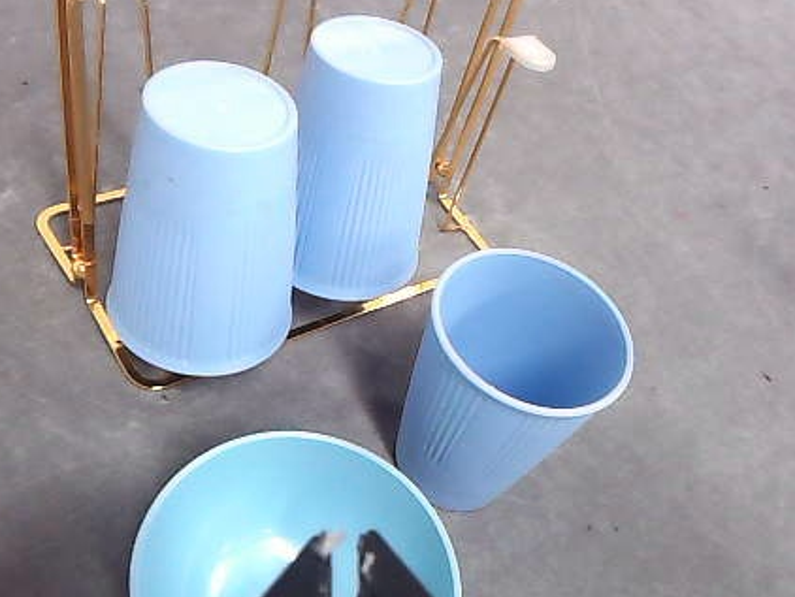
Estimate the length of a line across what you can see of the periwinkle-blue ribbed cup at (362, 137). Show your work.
Real size ≈ 12.5 cm
Opposite edges: (347, 298), (375, 17)
Size in the image = √((375 − 347)² + (298 − 17)²) = 282 px
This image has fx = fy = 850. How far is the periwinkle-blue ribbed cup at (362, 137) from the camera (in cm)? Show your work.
Depth = focal length × real size / size in the image = 850 × 12.5 / 282 = 37.7 cm
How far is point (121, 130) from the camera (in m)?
0.515
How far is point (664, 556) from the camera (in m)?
0.415
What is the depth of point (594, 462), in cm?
44.0
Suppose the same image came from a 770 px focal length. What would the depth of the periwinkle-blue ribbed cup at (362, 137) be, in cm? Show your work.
Depth = focal length × real size / size in the image = 770 × 12.5 / 282 = 34.1 cm
